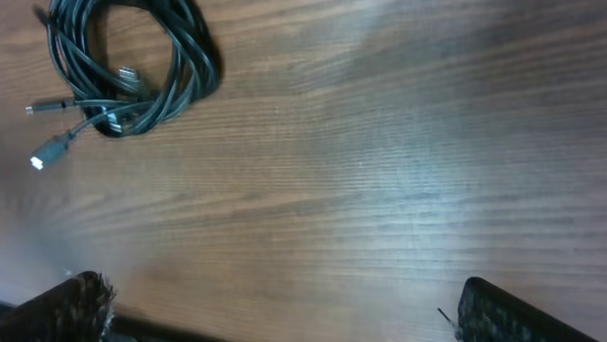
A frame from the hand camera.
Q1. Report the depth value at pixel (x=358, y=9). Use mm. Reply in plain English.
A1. Measured from the camera, pixel (x=358, y=9) is 180 mm away.

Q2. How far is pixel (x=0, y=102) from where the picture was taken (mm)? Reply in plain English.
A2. Relative to the camera, pixel (x=0, y=102) sits at a depth of 353 mm.

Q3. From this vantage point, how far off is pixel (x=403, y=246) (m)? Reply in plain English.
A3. Pixel (x=403, y=246) lies at roughly 0.245 m from the camera.

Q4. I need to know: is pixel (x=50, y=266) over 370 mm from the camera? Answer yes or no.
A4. Yes

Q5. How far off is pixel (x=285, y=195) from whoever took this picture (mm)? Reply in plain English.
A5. Pixel (x=285, y=195) is at a depth of 263 mm.

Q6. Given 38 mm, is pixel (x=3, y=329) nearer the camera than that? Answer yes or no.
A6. No

